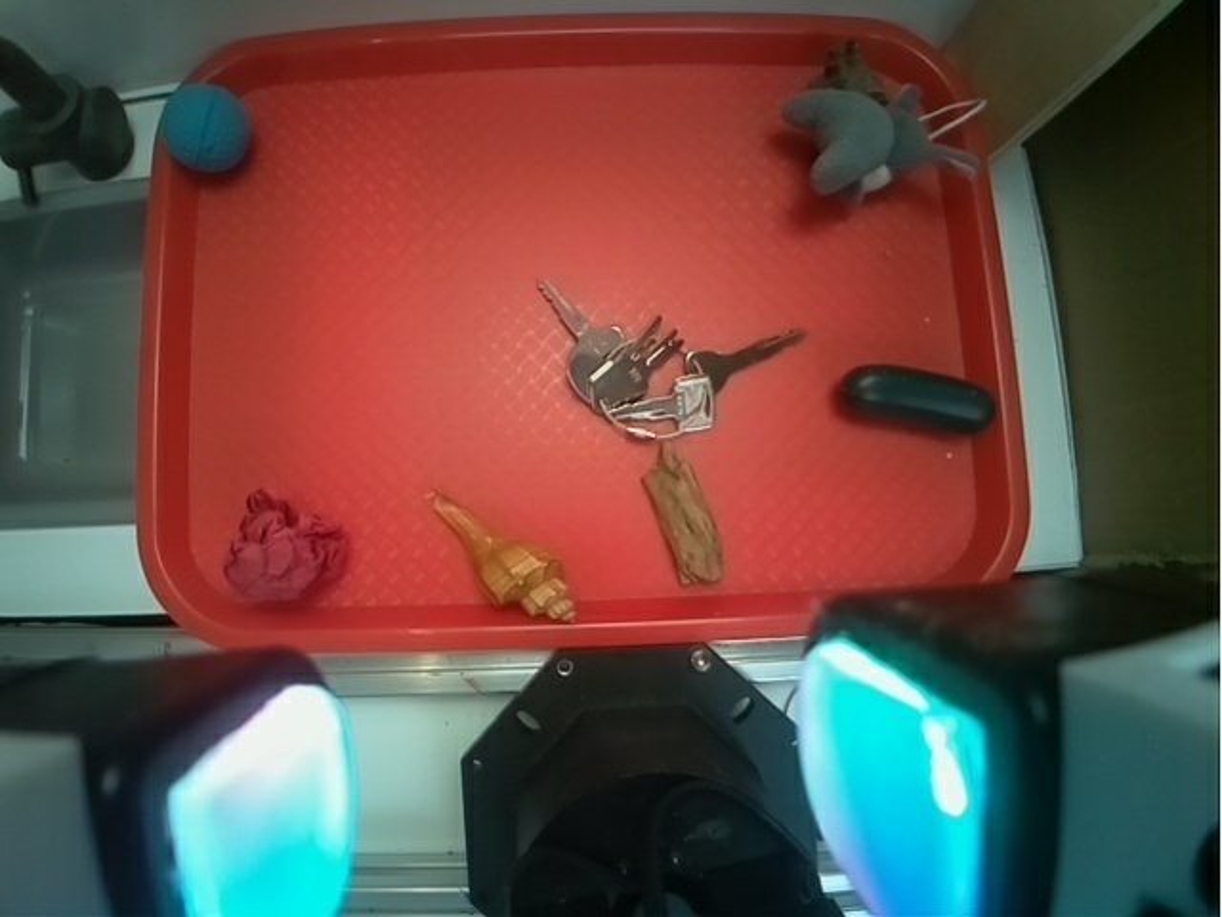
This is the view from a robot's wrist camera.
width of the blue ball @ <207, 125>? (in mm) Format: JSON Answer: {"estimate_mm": 42}
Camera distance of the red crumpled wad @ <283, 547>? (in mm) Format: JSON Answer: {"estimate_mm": 269}
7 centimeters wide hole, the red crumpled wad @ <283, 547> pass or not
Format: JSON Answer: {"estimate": true}
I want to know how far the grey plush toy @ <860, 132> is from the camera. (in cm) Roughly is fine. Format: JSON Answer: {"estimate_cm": 27}
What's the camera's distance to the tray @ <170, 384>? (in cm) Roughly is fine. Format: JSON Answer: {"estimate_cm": 29}
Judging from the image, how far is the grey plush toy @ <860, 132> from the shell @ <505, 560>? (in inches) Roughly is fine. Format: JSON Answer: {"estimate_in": 10}
